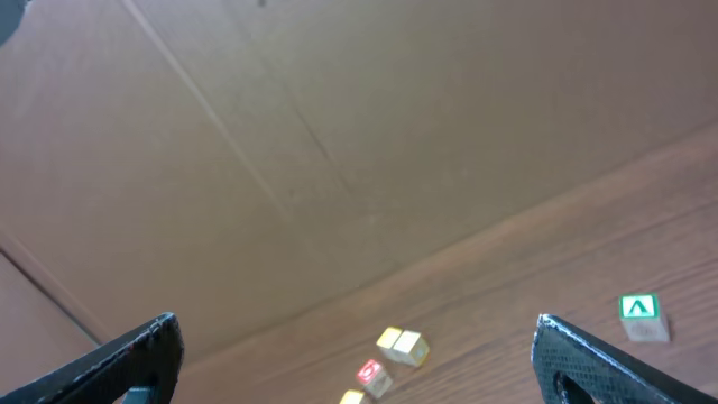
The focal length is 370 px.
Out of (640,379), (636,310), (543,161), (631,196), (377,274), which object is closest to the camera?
(640,379)

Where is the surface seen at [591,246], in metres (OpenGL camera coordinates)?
(0.311, -0.061, -0.476)

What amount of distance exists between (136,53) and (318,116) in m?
0.336

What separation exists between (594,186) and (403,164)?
0.306 metres

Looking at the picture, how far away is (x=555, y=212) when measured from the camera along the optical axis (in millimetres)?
578

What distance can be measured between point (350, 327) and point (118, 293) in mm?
604

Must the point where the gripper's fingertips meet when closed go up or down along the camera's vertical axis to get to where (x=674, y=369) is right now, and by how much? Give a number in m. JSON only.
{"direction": "down", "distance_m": 0.110}

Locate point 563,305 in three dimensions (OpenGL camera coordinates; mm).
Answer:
(244, -124, -425)

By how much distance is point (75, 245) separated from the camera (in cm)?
82.7

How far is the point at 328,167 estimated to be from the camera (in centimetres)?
66.2

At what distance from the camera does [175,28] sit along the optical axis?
60.2cm

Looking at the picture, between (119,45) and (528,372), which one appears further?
(119,45)

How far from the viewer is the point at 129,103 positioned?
0.668 meters

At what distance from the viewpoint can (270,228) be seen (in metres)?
0.727

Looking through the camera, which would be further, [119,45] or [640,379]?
[119,45]

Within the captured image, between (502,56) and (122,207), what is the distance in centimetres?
78.2

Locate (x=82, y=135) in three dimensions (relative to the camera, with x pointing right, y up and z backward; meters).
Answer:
(-0.537, 0.128, -0.709)

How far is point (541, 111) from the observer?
22.57 inches

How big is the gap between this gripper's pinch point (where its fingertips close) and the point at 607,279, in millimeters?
442

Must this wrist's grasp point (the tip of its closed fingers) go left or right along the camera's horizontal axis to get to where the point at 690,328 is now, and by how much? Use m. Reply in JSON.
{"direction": "right", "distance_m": 0.304}

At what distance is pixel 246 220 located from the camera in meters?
0.729

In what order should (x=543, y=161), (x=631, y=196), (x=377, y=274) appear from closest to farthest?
(x=631, y=196) → (x=543, y=161) → (x=377, y=274)

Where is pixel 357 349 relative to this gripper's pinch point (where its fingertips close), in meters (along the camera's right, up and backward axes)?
(0.002, -0.203, -0.486)

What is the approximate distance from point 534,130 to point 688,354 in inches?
14.47

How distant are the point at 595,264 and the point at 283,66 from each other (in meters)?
0.538

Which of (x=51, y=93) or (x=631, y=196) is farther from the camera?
(x=51, y=93)

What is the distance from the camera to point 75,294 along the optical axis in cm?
89.1
